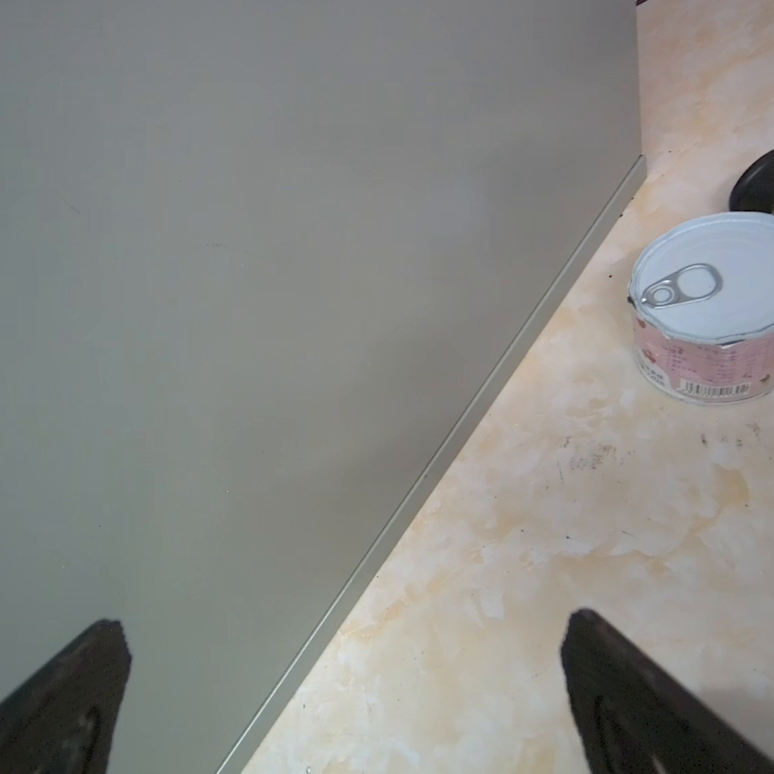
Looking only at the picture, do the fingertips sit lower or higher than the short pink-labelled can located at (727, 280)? Lower.
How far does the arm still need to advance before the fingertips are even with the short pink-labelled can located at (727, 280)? Roughly 0.154 m.
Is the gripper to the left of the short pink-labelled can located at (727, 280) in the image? Yes.
